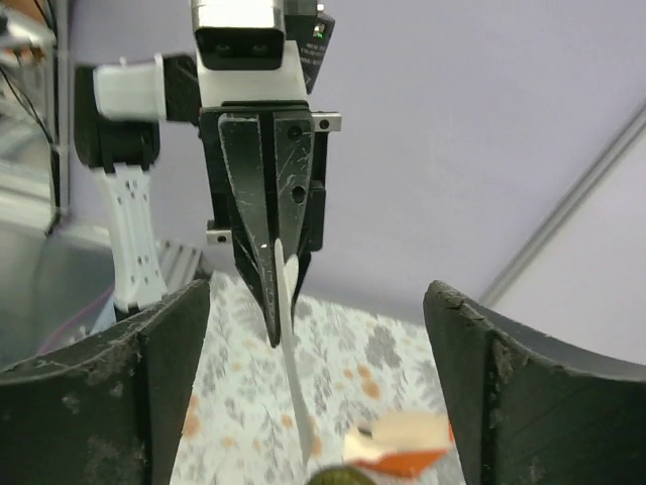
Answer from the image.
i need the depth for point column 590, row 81 28.1 in
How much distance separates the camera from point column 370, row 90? 28.1 in
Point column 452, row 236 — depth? 36.0 in
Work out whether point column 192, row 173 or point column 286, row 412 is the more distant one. point column 192, row 173
